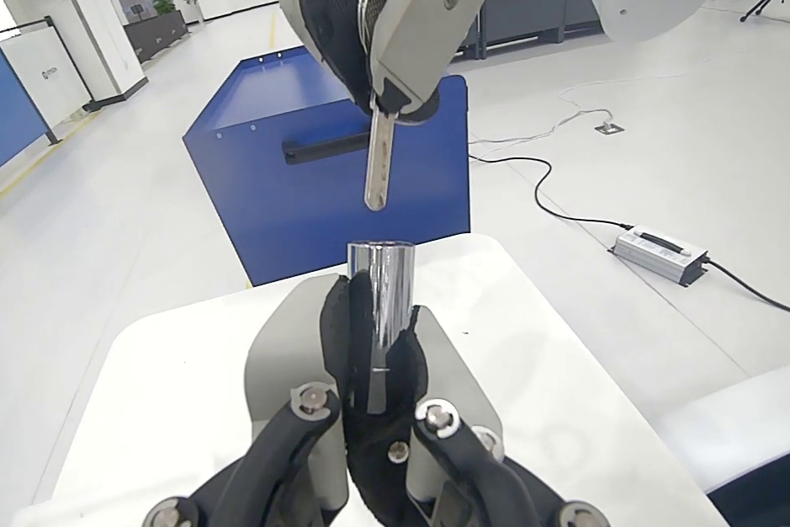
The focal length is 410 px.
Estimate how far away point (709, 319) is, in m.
1.193
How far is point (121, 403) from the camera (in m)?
0.496
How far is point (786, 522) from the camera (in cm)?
54.6
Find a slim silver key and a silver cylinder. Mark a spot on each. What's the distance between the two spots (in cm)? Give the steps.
Slim silver key: pixel (377, 179), depth ≈ 11.6 cm
Silver cylinder: pixel (380, 266), depth ≈ 11.6 cm
Offset across the image ≈ 2.5 cm
Depth offset = 11.6 − 11.6 = 0.0 cm
Distance = √(offset across the image² + depth offset²) = √(2.5² + 0.0²) = 2.5 cm
